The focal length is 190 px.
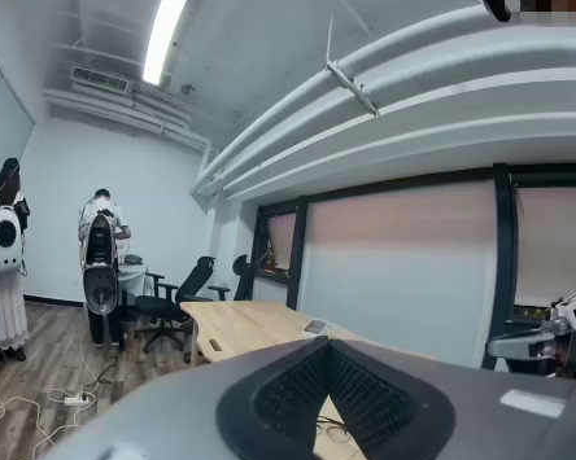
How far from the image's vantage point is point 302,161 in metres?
1.77

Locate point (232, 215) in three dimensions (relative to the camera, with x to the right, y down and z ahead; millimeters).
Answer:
(-813, -212, 2906)

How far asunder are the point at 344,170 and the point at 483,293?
1.23 metres

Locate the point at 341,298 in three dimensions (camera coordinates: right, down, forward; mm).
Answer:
(449, 591, 1561)

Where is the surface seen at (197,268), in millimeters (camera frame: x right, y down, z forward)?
(-1199, 496, 2513)

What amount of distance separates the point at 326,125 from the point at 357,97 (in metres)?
0.33

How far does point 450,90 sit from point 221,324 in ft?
5.77

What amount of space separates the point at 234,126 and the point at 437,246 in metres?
3.44

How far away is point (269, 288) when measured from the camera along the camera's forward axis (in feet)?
8.09

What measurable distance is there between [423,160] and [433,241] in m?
0.54

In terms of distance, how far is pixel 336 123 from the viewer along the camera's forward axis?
1.17 m

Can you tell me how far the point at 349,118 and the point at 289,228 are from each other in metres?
1.52

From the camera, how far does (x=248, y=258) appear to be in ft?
9.00

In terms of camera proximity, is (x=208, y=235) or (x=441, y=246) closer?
(x=441, y=246)

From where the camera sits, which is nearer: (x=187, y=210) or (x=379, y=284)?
(x=379, y=284)

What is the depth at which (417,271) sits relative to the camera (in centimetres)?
110.6

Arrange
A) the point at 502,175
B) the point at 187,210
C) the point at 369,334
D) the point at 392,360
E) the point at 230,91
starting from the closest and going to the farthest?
the point at 392,360, the point at 502,175, the point at 369,334, the point at 230,91, the point at 187,210

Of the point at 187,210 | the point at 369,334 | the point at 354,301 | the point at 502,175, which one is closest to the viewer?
the point at 502,175

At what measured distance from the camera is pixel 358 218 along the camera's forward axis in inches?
62.32

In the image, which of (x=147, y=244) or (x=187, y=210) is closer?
(x=147, y=244)

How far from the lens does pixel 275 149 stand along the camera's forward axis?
164.3 cm

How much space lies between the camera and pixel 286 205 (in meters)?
2.37

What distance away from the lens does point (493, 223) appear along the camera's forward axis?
76.5cm
